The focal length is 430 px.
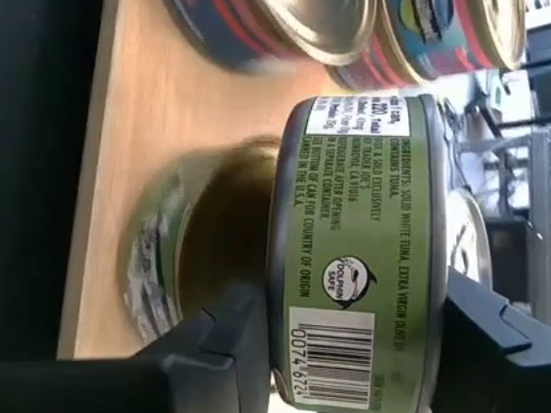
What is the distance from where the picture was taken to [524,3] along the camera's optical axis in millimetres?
225

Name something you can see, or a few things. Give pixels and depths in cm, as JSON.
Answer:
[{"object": "green-labelled can", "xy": [356, 209], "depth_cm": 7.7}, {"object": "gold-lidded green can", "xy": [190, 249], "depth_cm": 12.2}]

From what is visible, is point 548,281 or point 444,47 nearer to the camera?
point 444,47

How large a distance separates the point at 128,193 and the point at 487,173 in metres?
3.468

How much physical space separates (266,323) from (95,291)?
7.4 centimetres

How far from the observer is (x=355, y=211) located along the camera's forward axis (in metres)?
0.077

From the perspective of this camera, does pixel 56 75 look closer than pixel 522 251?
Yes

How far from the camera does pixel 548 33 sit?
3405 millimetres

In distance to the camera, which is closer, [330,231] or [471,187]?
[330,231]

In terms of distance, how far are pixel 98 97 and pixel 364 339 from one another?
0.114 metres

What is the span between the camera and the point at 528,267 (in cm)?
245.9

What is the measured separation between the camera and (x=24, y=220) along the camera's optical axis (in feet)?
0.535

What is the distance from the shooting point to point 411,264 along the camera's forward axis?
2.90 inches

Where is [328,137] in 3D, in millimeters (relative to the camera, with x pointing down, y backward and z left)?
(-14, -86, -11)

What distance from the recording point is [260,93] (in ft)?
0.632

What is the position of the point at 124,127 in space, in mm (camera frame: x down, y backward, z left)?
(-26, -145, 49)

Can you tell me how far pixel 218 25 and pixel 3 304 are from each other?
12.3cm

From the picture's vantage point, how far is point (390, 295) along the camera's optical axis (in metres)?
0.075
